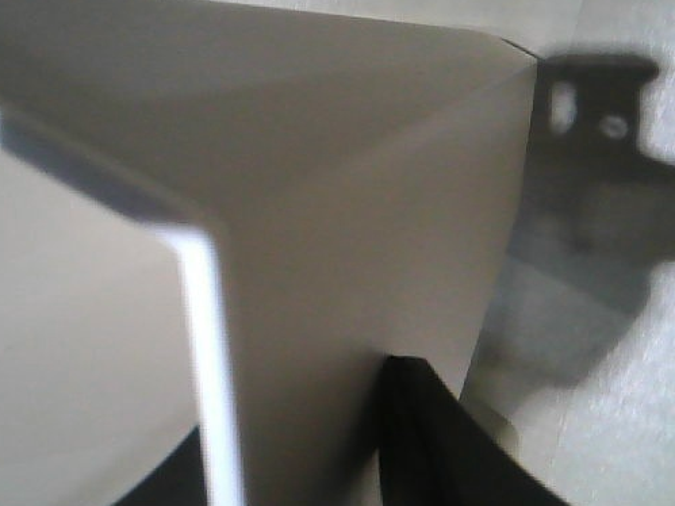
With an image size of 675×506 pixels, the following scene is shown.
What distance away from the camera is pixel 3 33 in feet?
0.278

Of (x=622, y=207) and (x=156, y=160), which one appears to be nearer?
(x=156, y=160)

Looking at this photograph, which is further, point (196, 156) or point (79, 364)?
point (79, 364)

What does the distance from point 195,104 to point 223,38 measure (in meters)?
0.038

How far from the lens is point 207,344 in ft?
0.204

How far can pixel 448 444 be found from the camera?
8.7 cm

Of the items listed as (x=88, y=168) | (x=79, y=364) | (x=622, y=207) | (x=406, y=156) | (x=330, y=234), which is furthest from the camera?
(x=622, y=207)

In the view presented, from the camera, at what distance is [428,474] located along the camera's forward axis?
0.084 metres

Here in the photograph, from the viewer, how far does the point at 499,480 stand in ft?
0.265

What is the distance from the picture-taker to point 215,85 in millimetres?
93

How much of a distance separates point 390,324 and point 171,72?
0.056m

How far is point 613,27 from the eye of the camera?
1.942ft

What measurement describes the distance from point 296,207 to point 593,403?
644 millimetres

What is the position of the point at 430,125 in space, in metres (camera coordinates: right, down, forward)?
(0.017, -0.023, 0.119)

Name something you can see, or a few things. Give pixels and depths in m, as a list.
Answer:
- bin wall (342, 209): 0.086 m

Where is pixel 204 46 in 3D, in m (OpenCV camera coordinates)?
(-0.022, -0.034, 0.108)

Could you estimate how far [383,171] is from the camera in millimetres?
97

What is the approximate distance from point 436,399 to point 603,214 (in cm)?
55.9
